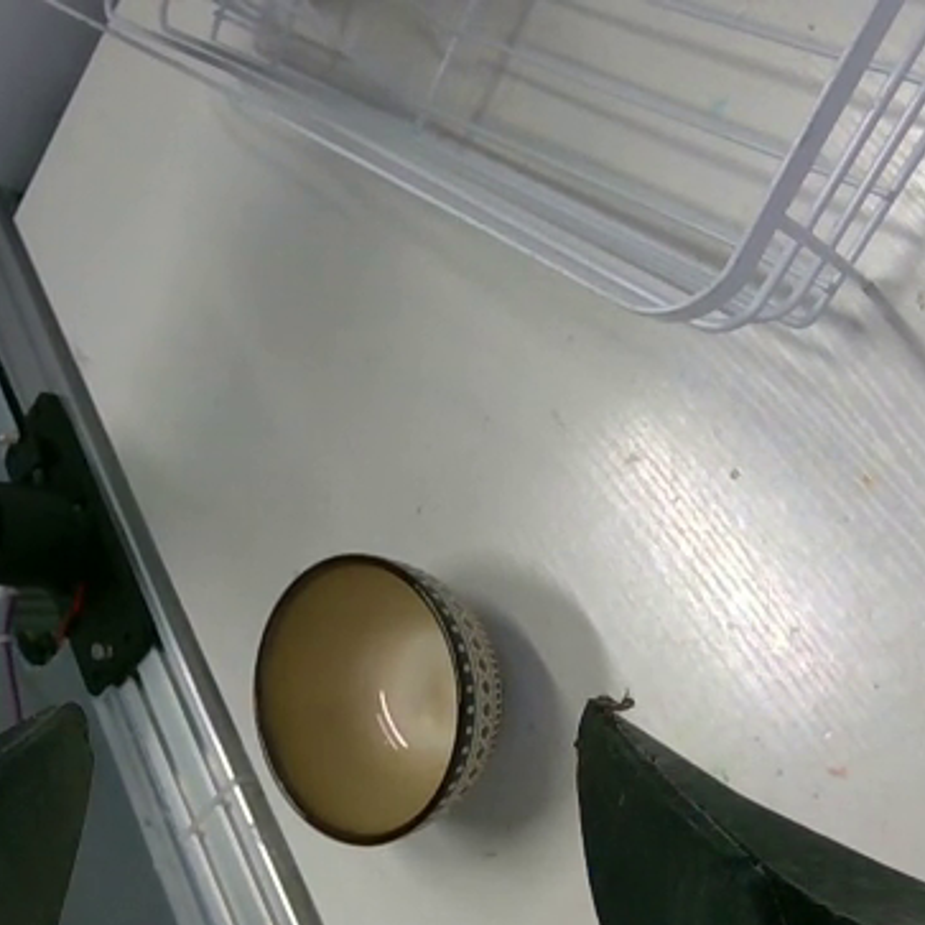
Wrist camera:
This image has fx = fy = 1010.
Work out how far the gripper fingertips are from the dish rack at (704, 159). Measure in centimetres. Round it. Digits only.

30

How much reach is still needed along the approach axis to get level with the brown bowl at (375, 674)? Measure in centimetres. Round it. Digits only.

18

